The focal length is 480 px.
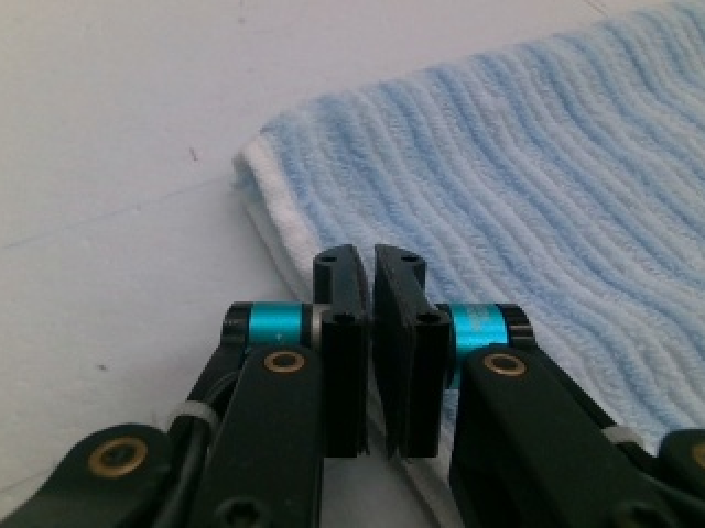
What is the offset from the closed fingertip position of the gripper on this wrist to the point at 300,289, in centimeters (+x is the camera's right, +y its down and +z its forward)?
(-1.4, 0.0, 0.1)

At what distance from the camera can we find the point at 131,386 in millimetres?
97

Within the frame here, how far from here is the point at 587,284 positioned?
12.8 cm

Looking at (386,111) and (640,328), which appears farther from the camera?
(386,111)

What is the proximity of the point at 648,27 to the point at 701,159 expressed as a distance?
0.170ft

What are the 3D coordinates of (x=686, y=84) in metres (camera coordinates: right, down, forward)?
(0.117, -0.063, 0.176)

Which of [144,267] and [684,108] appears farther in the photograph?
[684,108]

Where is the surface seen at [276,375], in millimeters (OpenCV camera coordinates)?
(-11, 15, 66)

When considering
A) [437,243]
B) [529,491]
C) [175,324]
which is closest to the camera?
[529,491]

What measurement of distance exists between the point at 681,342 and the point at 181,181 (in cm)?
13.2

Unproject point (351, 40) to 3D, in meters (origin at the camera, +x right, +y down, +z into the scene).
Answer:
(-0.001, -0.084, 0.178)

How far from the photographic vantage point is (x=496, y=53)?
0.16m

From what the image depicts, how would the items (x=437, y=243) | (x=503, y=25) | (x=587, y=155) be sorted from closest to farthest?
(x=437, y=243)
(x=587, y=155)
(x=503, y=25)

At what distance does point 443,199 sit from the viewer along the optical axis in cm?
13.9

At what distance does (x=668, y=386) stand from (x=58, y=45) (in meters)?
0.20

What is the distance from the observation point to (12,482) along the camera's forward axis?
0.275ft

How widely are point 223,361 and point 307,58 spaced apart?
129 mm

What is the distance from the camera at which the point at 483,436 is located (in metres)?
0.07

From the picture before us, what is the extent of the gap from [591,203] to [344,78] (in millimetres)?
88

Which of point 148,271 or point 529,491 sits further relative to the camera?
point 148,271

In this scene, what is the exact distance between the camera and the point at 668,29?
0.18 m

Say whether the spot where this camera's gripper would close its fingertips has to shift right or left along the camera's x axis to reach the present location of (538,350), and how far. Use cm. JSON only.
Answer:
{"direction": "right", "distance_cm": 2.8}

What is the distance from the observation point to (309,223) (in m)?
0.12

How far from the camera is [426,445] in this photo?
0.08 m

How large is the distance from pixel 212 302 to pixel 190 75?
0.09 m

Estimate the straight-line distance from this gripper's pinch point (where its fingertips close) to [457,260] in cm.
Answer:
3.0

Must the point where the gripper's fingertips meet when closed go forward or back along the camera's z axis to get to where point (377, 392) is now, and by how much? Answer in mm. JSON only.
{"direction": "back", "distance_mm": 25}
